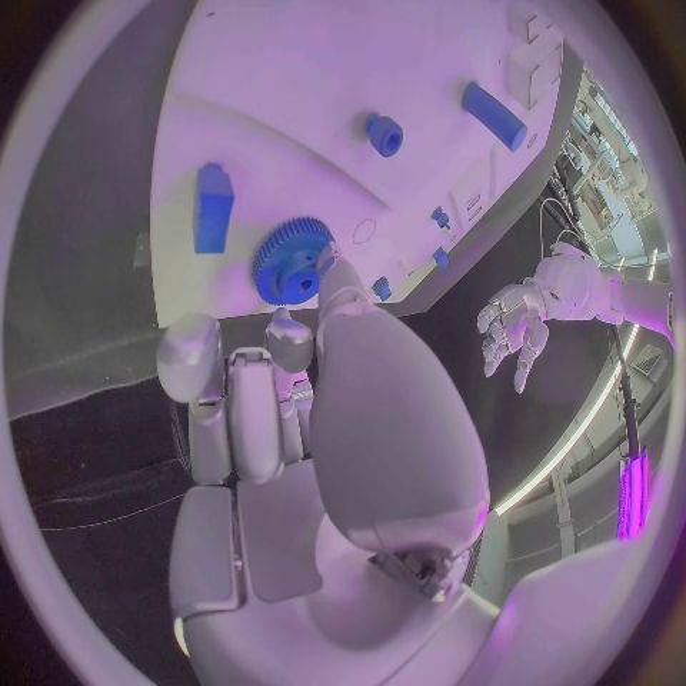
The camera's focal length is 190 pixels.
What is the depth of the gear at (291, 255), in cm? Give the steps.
Physical span ≈ 5.4 cm
Endpoints: (276, 304), (303, 217)
Span in pixels = √((303 - 276)² + (304 - 217)²) = 91 px
Depth = focal length × physical span / span in pixels = 190 × 5.4 / 91 = 11.3 cm
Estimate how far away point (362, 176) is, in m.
0.091
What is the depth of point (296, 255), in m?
0.111
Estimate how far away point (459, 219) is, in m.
0.211
